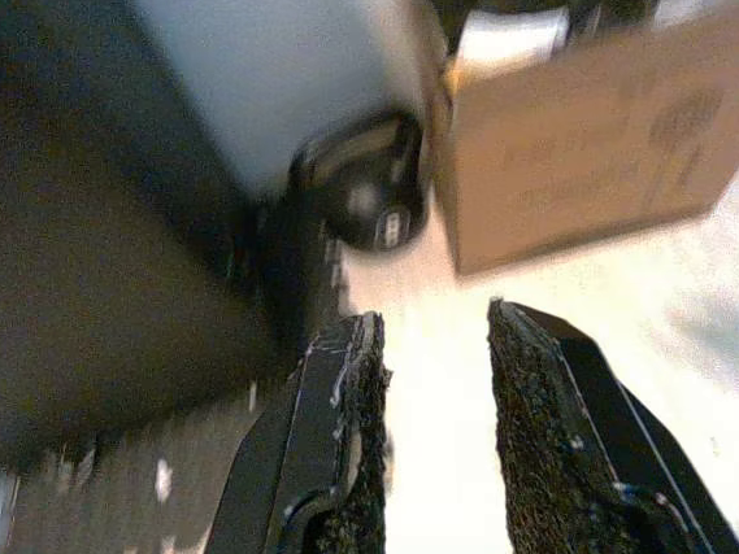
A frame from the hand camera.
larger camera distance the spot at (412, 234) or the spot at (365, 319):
The spot at (412, 234)
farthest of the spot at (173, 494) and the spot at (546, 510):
The spot at (173, 494)
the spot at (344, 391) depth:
0.077m
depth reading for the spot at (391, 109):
0.933m
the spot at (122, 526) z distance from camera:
0.695m
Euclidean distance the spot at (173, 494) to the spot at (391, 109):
0.692m
